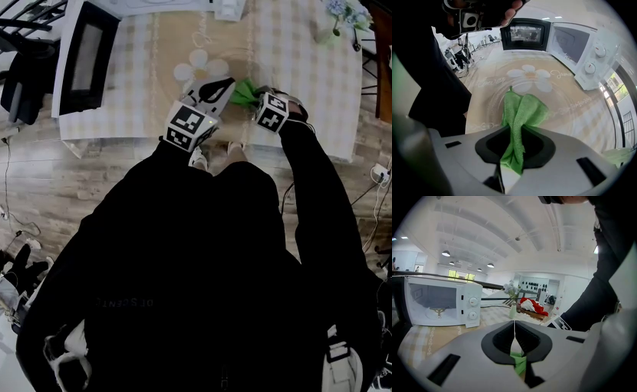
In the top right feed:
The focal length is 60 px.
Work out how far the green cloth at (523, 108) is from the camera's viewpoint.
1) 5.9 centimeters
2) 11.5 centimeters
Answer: 2)
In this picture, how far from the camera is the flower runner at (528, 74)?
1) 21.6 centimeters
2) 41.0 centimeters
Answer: 1)
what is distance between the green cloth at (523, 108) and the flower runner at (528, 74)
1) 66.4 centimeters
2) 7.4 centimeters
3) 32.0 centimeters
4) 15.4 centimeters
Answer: 4)
